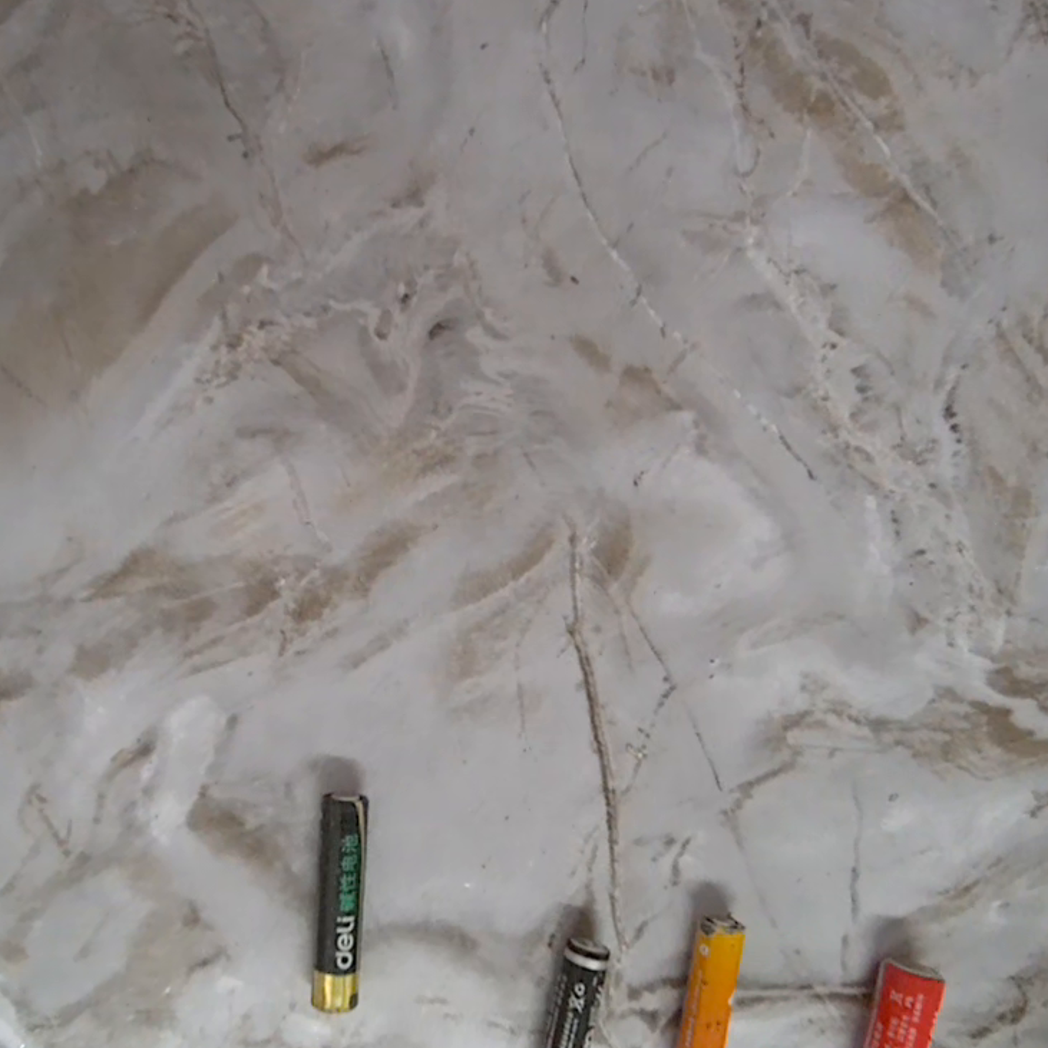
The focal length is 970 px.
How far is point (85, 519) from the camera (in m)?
0.201
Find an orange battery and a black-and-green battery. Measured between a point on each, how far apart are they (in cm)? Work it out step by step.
Orange battery: at (718, 938), depth ≈ 21.9 cm
Black-and-green battery: at (346, 813), depth ≈ 20.5 cm
Offset in the image plane ≈ 8.8 cm
Depth offset = 21.9 − 20.5 = 1.4 cm
Total distance = √(offset in the image plane² + depth offset²) = √(8.8² + 1.4²) = 8.9 cm
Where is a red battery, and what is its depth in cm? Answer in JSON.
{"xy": [909, 992], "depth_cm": 22.5}
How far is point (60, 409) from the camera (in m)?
0.198
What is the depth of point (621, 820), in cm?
22.3
